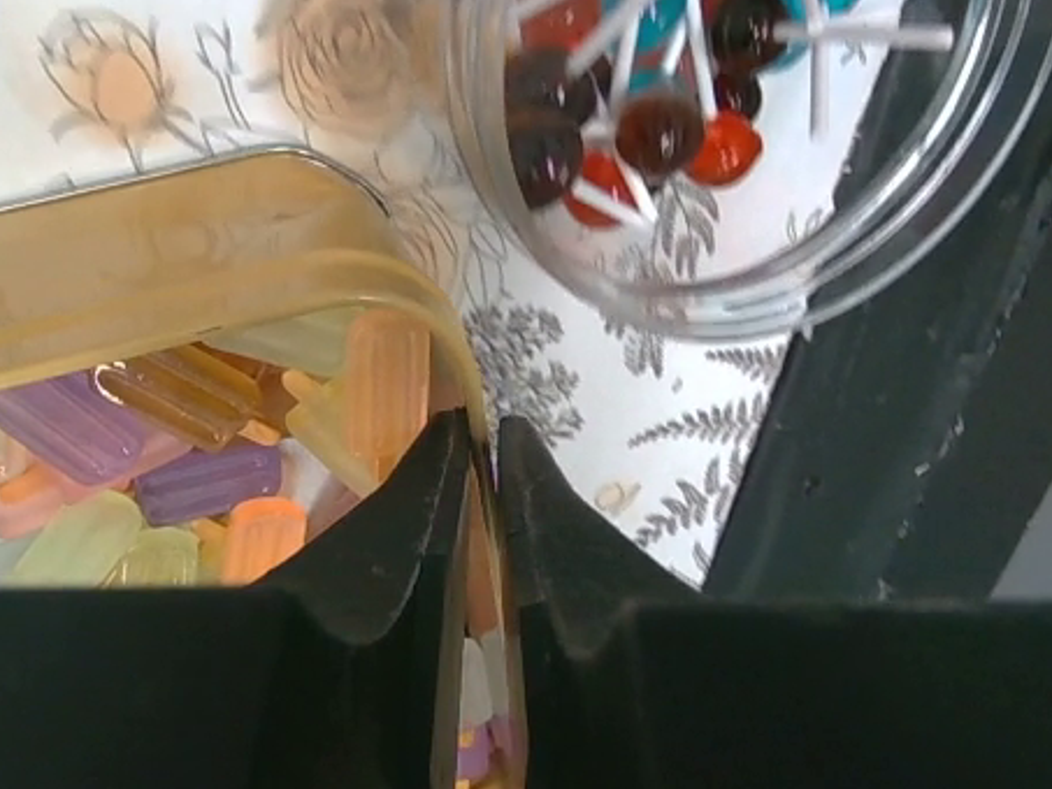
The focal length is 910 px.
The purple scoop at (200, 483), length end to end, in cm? around 2.8 cm
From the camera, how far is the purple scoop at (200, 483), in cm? Roughly 17.7 cm from the viewpoint.
